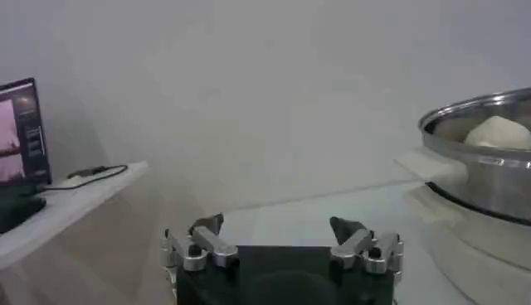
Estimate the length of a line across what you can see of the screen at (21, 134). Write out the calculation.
Physical size ≈ 24.9 cm
Edges: (17, 81), (26, 185)
Size in the image = √((26 - 17)² + (185 - 81)²) = 104 px
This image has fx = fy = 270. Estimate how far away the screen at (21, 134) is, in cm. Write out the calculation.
Distance = focal length · physical size / size in the image = 270 · 24.9 / 104 = 64.6 cm
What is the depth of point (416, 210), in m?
0.355
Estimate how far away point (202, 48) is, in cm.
65.8
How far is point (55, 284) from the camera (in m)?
0.984
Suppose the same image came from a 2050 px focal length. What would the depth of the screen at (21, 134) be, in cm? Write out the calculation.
Distance = focal length · physical size / size in the image = 2050 · 24.9 / 104 = 490.8 cm
